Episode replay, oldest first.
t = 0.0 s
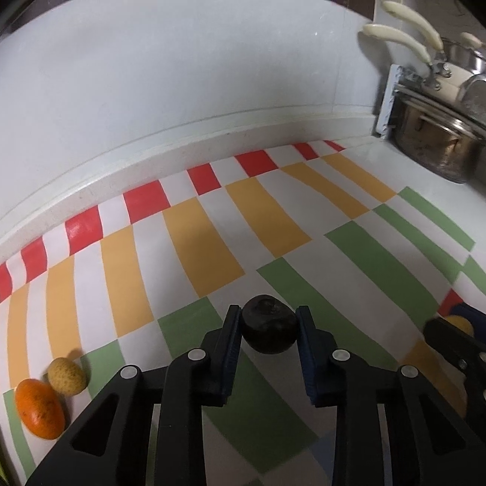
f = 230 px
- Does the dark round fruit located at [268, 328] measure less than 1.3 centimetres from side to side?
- No
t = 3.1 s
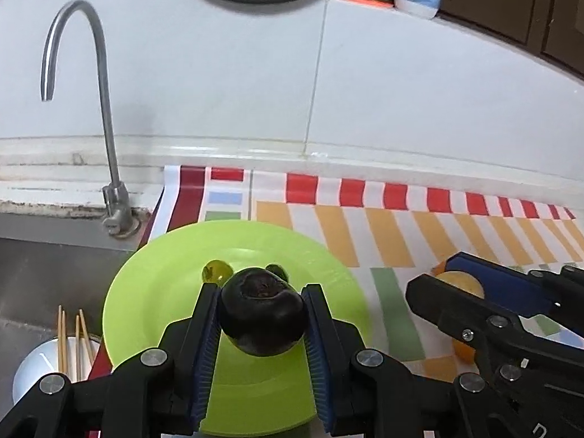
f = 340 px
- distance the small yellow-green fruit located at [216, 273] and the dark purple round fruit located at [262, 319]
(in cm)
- 19.5 centimetres
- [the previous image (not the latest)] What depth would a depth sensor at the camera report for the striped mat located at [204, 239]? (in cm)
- 18.3 centimetres
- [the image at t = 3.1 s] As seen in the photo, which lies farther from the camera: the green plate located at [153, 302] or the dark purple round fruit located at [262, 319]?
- The green plate
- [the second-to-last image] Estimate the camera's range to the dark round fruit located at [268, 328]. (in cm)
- 10.2 centimetres
